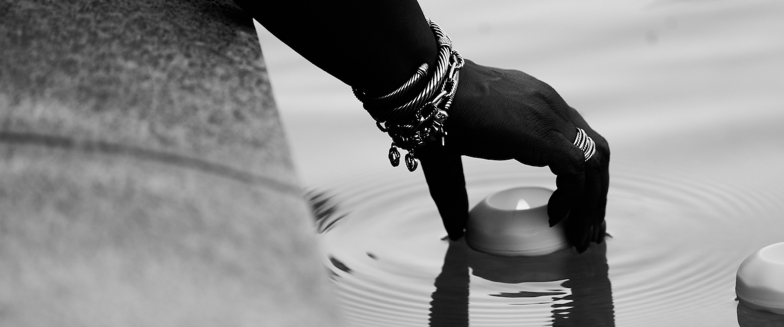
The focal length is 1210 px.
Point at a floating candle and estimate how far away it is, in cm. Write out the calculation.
Position in the image: (514, 224)
Edge pixels: (468, 223), (559, 225)
Apparent size = sqrt((559 - 468)**2 + (225 - 223)**2) = 91 px
Real size ~ 6.8 cm
Distance = focal length * real size / apparent size = 1210 * 6.8 / 91 = 90.4 cm
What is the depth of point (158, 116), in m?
0.554
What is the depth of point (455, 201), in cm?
89.8
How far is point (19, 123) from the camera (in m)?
0.548
